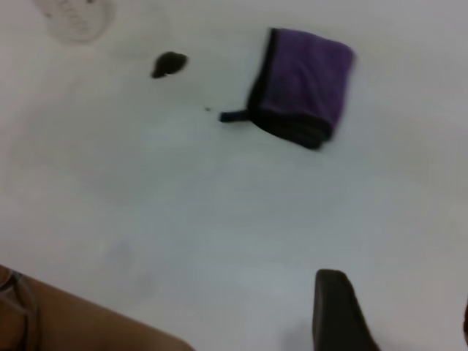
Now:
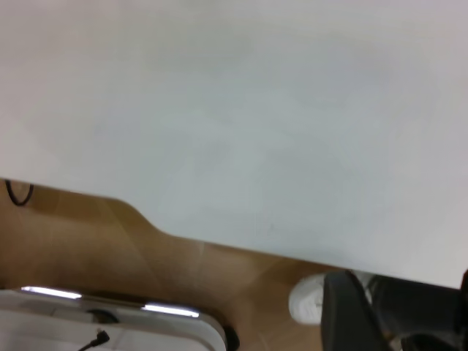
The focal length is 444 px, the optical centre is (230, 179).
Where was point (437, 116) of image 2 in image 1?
out of view
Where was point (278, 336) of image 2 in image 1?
out of view
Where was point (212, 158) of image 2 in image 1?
[277, 310]
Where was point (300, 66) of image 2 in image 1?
[376, 233]
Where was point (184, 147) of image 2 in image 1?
[251, 294]
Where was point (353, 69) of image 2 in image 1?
[430, 245]
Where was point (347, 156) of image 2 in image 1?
[416, 335]
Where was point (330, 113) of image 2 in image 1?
[402, 286]
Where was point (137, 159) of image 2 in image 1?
[204, 299]
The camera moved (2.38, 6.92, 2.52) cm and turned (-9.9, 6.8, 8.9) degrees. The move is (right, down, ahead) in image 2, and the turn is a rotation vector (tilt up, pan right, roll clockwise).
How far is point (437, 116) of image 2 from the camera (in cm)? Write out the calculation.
Match in image 1: out of view, so can't triangulate
Depth by eye ≈ 44.3 cm
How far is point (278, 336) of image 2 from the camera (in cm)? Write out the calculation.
Match in image 1: out of view, so can't triangulate
Depth by eye ≈ 113.0 cm
